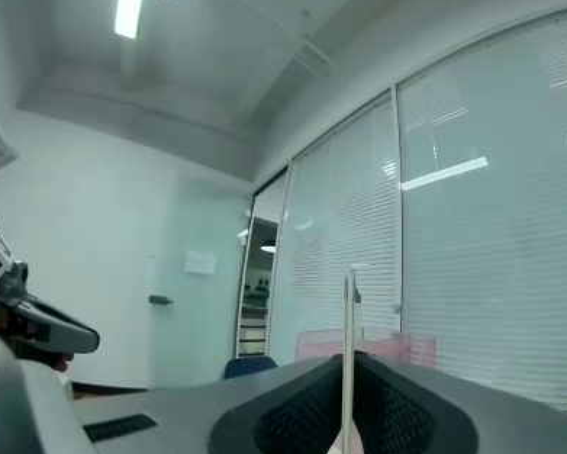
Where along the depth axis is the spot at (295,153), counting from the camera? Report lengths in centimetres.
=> Roughly 199.0 centimetres from the viewpoint.
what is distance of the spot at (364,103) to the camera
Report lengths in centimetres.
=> The depth is 128.0 centimetres.
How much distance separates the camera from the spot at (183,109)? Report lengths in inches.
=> 108.3 inches, roughly.
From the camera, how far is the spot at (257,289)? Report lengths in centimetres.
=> 280.8 centimetres from the camera.
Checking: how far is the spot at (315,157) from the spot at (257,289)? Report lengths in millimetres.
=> Around 1829 millimetres.
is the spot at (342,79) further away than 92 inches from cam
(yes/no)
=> no
